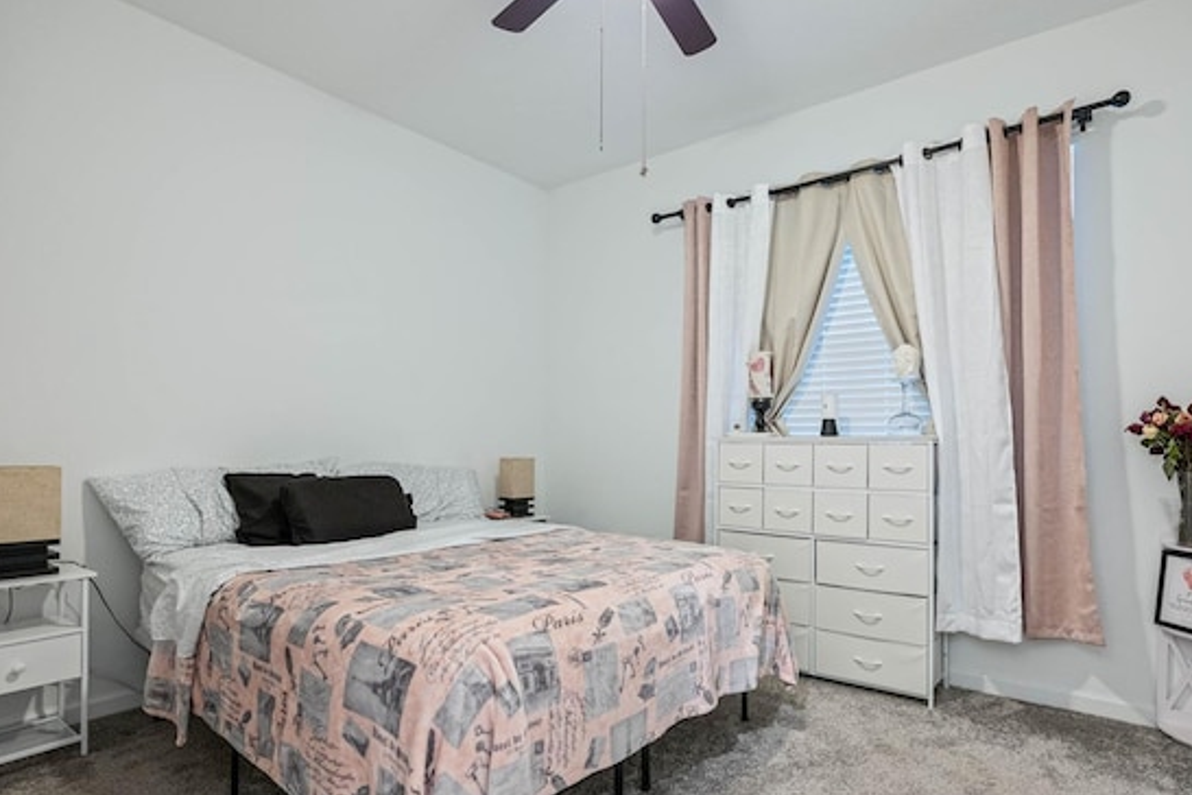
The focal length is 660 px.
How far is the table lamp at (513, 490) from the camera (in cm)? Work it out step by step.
Opposite edges: (515, 457), (515, 517)
True size ≈ 37.2 cm
Apparent size = 517 − 457 = 60 px
Depth = focal length × true size / apparent size = 660 × 37.2 / 60 = 409.2 cm
